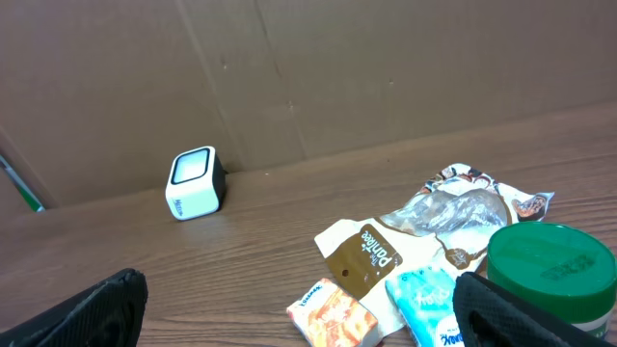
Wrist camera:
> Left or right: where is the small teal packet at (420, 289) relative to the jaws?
Easy: right.
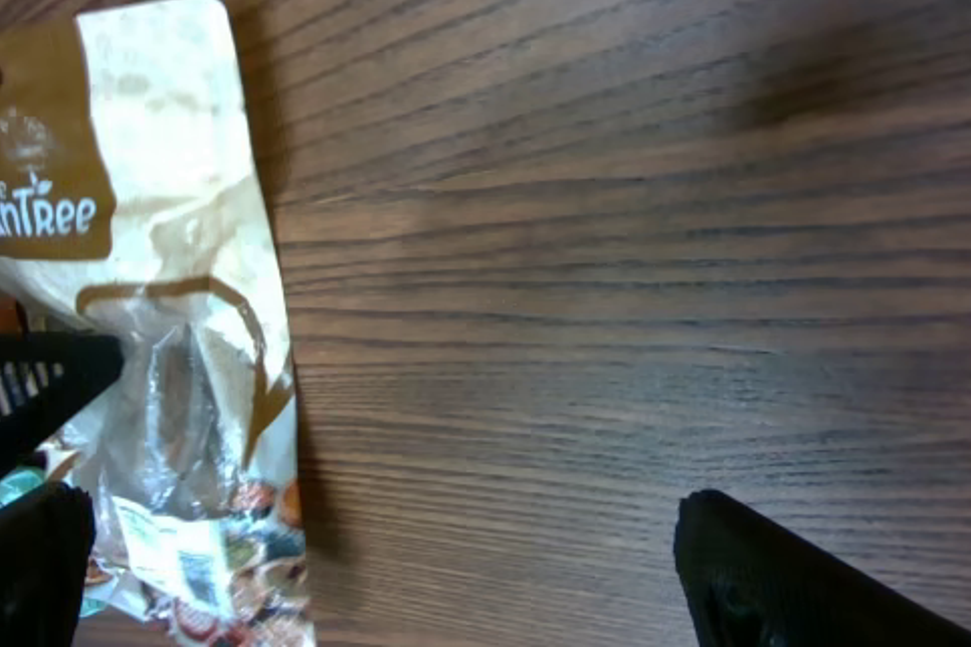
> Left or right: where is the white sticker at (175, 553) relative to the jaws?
Easy: left.
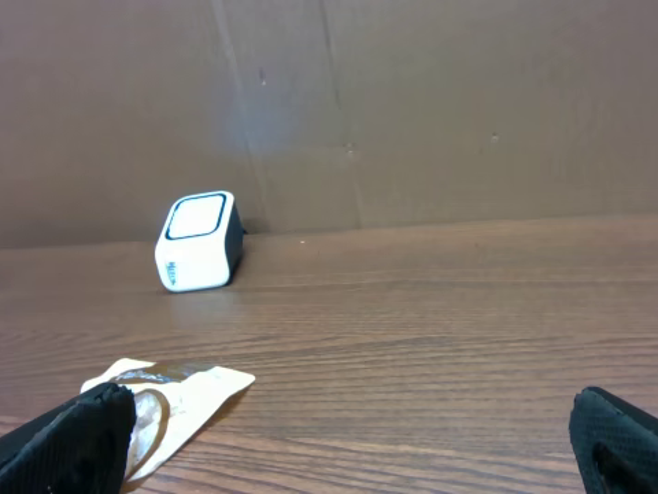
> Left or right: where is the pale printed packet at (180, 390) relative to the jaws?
Easy: left.
